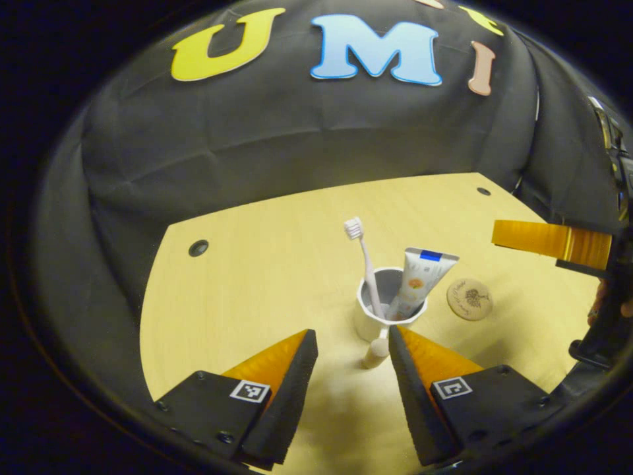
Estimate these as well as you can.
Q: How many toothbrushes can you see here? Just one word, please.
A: One
Q: When you look at this photo, can you tell me which of the two, the brush located at x=372, y=289 or the spot at x=347, y=241, is positioned farther away from the camera that took it?
A: spot at x=347, y=241
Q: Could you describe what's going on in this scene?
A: A gripper with black and orange fingers is reaching over a pale wooden table that holds a few bathroom items and a round coaster-like disc. Dark fabric hangs behind the table, decorated with big colorful letters.
Q: So how far is the brush located at x=372, y=289 from the spot at x=326, y=244, in millimetres? Number only.
A: 227
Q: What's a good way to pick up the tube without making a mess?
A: Grip it gently near its flat top end and lift straight up, so it isn't squeezed hard and the cup doesn't tip.
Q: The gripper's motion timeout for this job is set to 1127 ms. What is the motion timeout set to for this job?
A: The motion timeout is set to 1127 ms.
